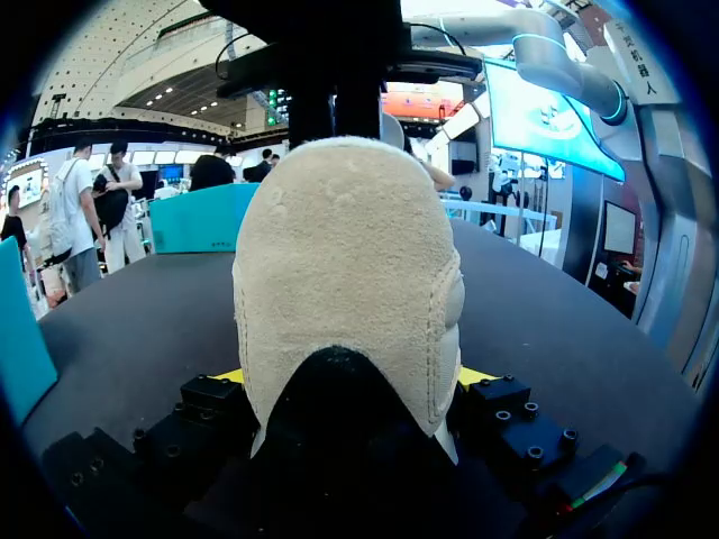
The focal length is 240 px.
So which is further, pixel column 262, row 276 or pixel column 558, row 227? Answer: pixel column 558, row 227
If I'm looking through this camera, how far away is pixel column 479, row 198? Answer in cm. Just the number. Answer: 488.5
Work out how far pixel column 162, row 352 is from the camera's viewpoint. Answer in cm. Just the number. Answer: 14.5
